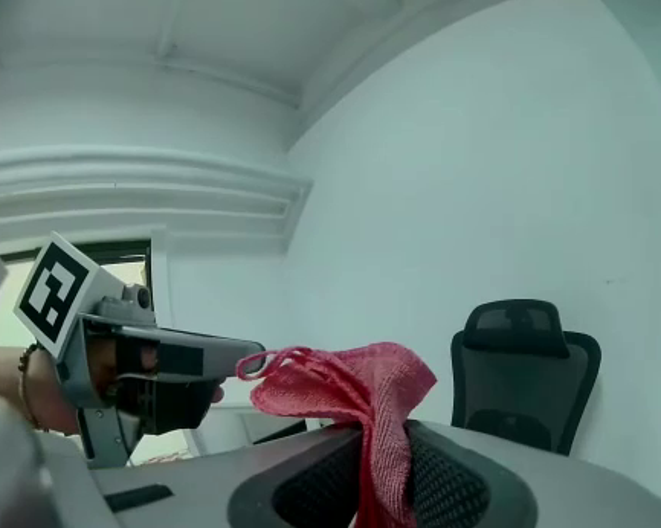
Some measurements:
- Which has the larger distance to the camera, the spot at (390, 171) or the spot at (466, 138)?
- The spot at (390, 171).
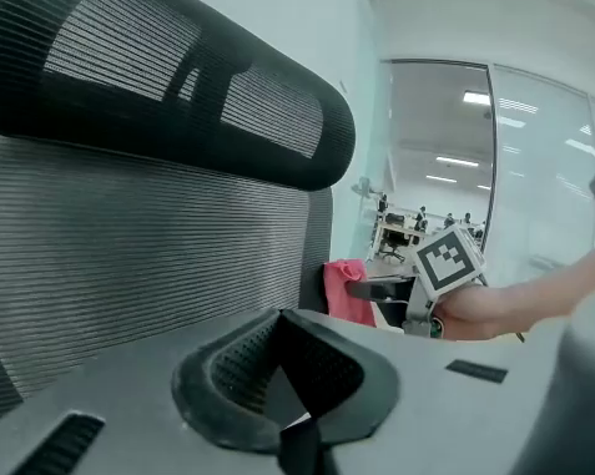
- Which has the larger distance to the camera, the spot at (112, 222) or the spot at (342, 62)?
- The spot at (342, 62).
